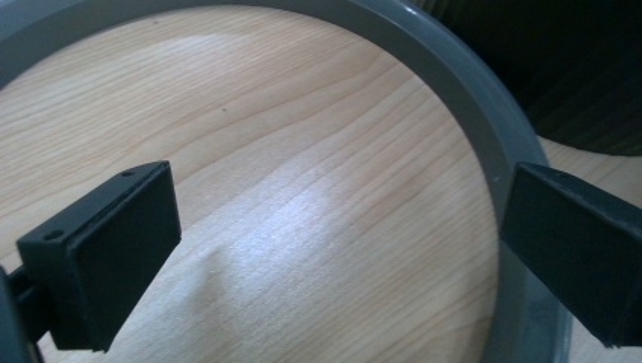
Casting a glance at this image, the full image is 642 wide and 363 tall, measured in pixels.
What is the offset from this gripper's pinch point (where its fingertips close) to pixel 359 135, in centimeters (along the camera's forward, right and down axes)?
(4.5, 1.3, -1.7)

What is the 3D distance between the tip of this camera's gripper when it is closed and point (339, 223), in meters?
0.033

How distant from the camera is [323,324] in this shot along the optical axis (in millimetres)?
116

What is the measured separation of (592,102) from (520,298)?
8.8 centimetres

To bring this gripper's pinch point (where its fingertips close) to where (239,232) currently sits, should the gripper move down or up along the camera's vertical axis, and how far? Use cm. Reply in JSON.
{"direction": "down", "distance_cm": 2.4}

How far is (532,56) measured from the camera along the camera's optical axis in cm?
13.5

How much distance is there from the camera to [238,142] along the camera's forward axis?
5.72 inches

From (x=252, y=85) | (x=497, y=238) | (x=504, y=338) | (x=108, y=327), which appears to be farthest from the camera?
(x=252, y=85)

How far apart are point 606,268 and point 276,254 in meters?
0.096

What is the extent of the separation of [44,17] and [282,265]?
15.7 cm

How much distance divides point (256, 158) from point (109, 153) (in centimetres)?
6.1

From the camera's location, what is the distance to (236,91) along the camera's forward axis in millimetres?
158

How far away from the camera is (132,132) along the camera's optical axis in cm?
14.3

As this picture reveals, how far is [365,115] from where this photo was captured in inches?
6.23

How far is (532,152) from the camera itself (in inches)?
5.20

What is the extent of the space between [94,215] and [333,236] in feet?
0.280

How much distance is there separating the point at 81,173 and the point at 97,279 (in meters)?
0.094

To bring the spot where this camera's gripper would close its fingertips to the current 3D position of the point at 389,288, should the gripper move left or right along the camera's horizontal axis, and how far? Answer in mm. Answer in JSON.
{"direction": "right", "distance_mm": 21}

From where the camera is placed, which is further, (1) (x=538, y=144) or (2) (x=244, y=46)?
(2) (x=244, y=46)

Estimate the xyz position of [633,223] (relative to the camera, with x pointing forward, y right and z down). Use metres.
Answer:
(0.061, 0.059, 0.008)

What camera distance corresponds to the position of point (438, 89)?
0.166 meters

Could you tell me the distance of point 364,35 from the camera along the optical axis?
18.1 cm

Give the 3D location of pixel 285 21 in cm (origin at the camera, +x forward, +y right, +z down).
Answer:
(18.3, -2.0, -8.9)

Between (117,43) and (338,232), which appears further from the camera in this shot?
(117,43)

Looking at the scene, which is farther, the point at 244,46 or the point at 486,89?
the point at 244,46

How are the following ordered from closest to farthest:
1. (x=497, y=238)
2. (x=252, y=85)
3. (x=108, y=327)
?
(x=108, y=327) < (x=497, y=238) < (x=252, y=85)

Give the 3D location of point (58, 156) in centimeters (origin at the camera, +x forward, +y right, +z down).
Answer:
(13.4, -10.8, -1.0)
